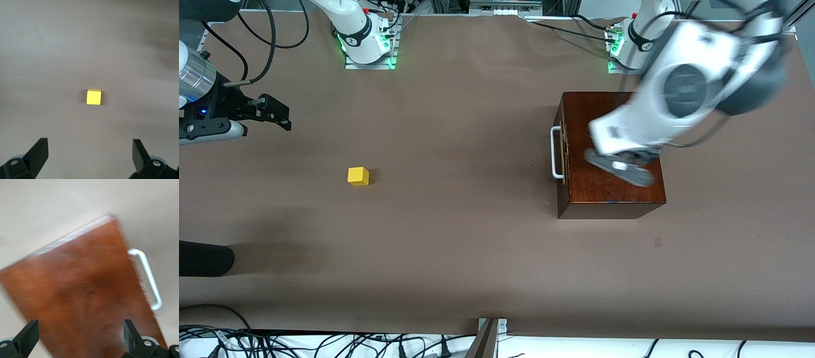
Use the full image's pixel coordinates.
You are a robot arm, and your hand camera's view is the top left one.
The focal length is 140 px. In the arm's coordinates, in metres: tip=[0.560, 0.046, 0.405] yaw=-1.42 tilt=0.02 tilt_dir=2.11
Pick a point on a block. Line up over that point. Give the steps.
Block: at (93, 97)
Spot straight below the gripper: (99, 94)
Error right in the picture ≈ -0.021 m
Error up in the picture ≈ -0.010 m
Picture right, in the arm's axes = (cos(yaw), sin(yaw)) = (cos(-1.42), sin(-1.42)) = (0.150, -0.989)
Picture up, in the arm's axes = (-sin(yaw), cos(yaw)) = (0.989, 0.150)
Move = error right × picture right + error up × picture up = -0.021 × (0.150, -0.989) + (-0.010) × (0.989, 0.150) = (-0.013, 0.019) m
Goal = tip + move = (0.560, 0.046) + (-0.013, 0.019) = (0.547, 0.065) m
Distance to move = √((-0.013)² + 0.019²) = 0.023 m
Lined up already (within 0.02 m)? 0.023 ≥ 0.02, so no
